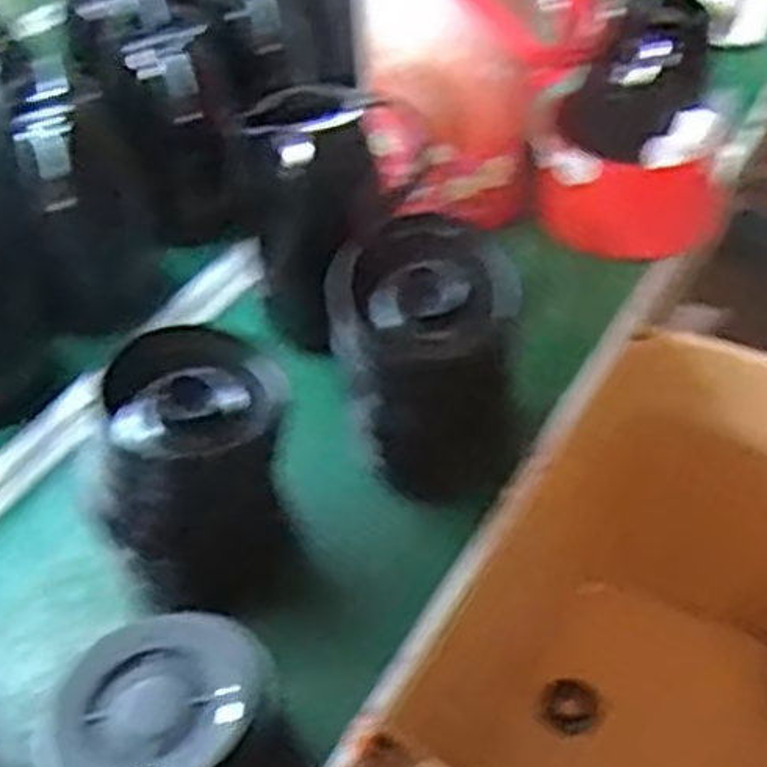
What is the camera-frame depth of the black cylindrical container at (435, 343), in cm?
81.5
